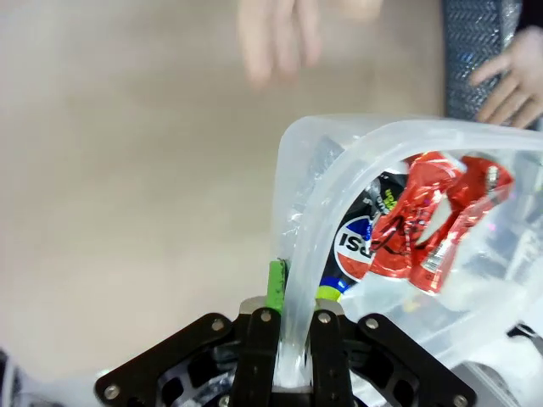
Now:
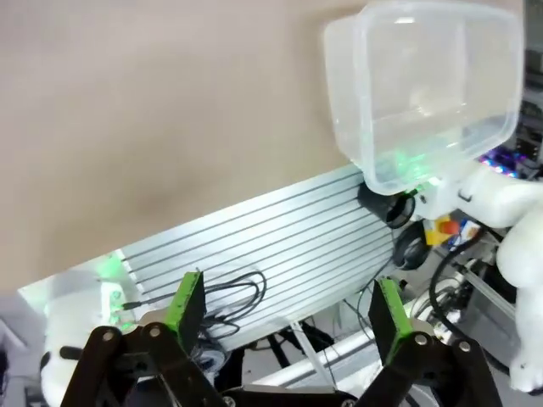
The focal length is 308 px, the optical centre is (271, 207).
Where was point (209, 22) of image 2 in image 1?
[264, 214]
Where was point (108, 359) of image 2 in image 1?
on the gripper
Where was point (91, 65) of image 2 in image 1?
[178, 245]
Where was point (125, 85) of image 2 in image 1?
[203, 257]
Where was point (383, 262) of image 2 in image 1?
hidden
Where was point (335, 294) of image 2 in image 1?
hidden
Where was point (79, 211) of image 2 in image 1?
[162, 327]
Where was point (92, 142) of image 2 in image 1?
[177, 290]
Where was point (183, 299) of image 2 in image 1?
on the gripper
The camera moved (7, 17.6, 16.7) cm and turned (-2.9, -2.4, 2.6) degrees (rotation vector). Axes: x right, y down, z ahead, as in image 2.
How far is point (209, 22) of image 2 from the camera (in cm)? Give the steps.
Same point in image 1: (264, 214)
Lens distortion: too large to triangulate
Estimated depth ≈ 26.8 cm
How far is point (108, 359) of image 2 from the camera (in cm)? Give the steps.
Same point in image 1: it moves with the camera, so can't triangulate
Estimated depth ≈ 8.3 cm
